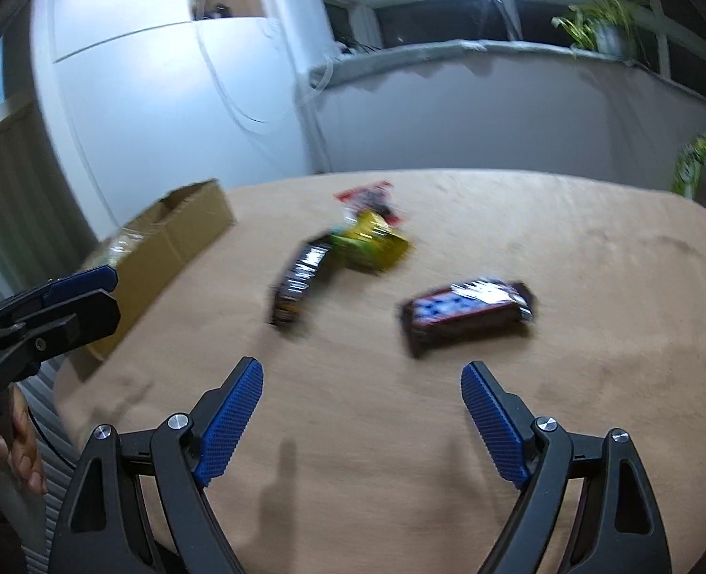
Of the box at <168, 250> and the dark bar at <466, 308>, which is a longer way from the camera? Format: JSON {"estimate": "box"}
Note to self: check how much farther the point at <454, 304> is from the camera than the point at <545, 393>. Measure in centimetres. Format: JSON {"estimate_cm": 3.7}
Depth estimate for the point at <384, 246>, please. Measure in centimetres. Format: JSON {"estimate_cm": 21.3}
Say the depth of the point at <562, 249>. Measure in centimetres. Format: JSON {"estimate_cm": 18.3}
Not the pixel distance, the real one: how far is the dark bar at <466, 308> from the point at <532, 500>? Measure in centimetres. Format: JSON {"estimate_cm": 11.1}
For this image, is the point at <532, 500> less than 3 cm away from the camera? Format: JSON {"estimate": false}
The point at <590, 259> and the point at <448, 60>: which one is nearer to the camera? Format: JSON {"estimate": "point at <590, 259>"}
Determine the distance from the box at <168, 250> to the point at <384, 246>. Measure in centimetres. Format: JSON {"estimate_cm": 23.4}
